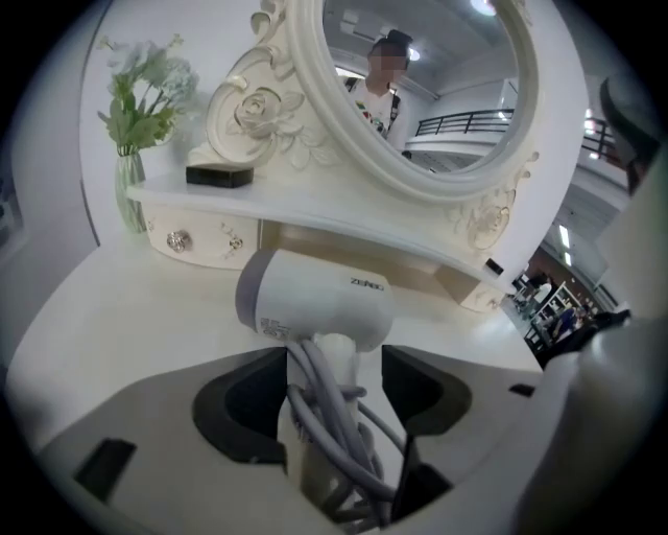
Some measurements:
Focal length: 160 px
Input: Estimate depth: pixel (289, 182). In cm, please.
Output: 22.4 centimeters.
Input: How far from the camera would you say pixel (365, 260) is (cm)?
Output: 30.0 centimeters.
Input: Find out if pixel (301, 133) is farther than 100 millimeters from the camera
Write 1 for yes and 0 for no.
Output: 1
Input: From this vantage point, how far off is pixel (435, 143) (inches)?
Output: 95.7 inches.
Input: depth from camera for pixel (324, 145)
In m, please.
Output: 0.196 meters.
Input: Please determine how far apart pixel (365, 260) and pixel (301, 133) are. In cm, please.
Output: 24.0 centimeters.
